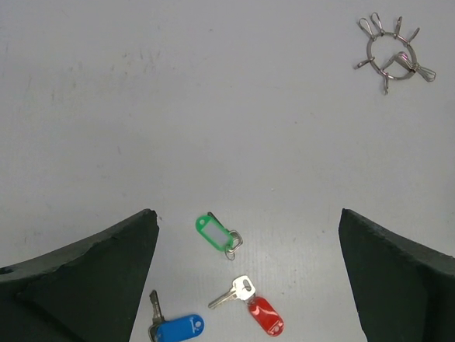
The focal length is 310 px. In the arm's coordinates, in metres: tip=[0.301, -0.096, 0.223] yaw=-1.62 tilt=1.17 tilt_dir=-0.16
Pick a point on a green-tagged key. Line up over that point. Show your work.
Green-tagged key: at (225, 240)
Where the gripper would land: (205, 242)
Error right in the image ≈ 0.022 m
Error up in the image ≈ 0.002 m
Image right, in the arm's axes = (cos(yaw), sin(yaw)) = (cos(-1.62), sin(-1.62)) = (-0.049, -0.999)
Image up, in the arm's axes = (-sin(yaw), cos(yaw)) = (0.999, -0.049)
Move = error right × image right + error up × image up = 0.022 × (-0.049, -0.999) + 0.002 × (0.999, -0.049) = (0.001, -0.022) m
New position = tip + move = (0.301, -0.096) + (0.001, -0.022) = (0.302, -0.118) m
Length of the move = √(0.001² + (-0.022)²) = 0.022 m
Lined up already (within 0.02 m)? 0.022 ≥ 0.02, so no
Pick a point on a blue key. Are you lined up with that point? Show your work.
Blue key: at (185, 328)
Where the gripper would land: (205, 242)
Error right in the image ≈ -0.018 m
Error up in the image ≈ -0.087 m
Image right, in the arm's axes = (cos(yaw), sin(yaw)) = (cos(-1.62), sin(-1.62)) = (-0.049, -0.999)
Image up, in the arm's axes = (-sin(yaw), cos(yaw)) = (0.999, -0.049)
Move = error right × image right + error up × image up = -0.018 × (-0.049, -0.999) + (-0.087) × (0.999, -0.049) = (-0.086, 0.022) m
New position = tip + move = (0.301, -0.096) + (-0.086, 0.022) = (0.215, -0.074) m
Length of the move = √((-0.086)² + 0.022²) = 0.089 m
Lined up (within 0.02 m)? 0.089 ≥ 0.02, so no
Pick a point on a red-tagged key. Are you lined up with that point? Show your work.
Red-tagged key: at (261, 310)
Where the gripper would land: (205, 242)
Error right in the image ≈ 0.063 m
Error up in the image ≈ -0.072 m
Image right, in the arm's axes = (cos(yaw), sin(yaw)) = (cos(-1.62), sin(-1.62)) = (-0.049, -0.999)
Image up, in the arm's axes = (-sin(yaw), cos(yaw)) = (0.999, -0.049)
Move = error right × image right + error up × image up = 0.063 × (-0.049, -0.999) + (-0.072) × (0.999, -0.049) = (-0.075, -0.059) m
New position = tip + move = (0.301, -0.096) + (-0.075, -0.059) = (0.226, -0.155) m
Length of the move = √((-0.075)² + (-0.059)²) = 0.095 m
Lined up (within 0.02 m)? 0.095 ≥ 0.02, so no
